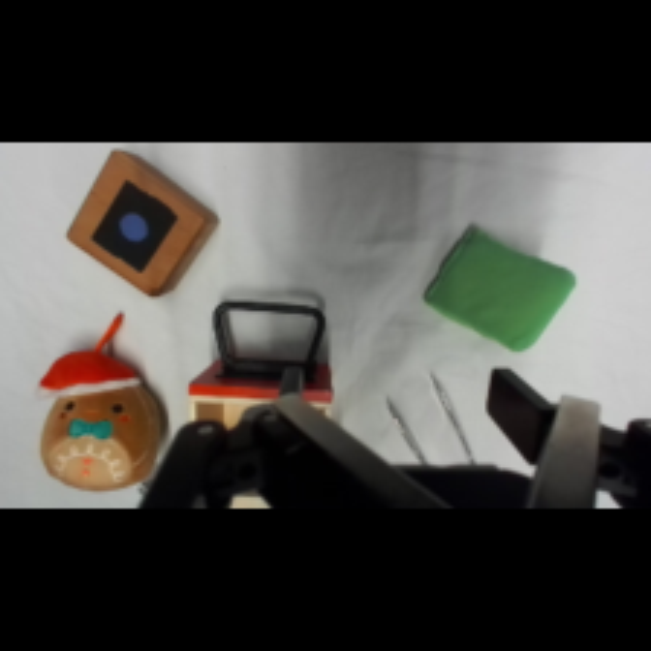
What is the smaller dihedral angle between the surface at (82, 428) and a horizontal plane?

26°.

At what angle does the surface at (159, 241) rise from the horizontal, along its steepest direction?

1°.

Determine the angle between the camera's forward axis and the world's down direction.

14°.

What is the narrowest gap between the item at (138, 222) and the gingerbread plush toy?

4cm.

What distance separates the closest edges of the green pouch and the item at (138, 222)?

21cm.

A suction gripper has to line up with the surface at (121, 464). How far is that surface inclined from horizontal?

25°.

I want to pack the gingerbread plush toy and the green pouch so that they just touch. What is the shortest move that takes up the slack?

30cm.

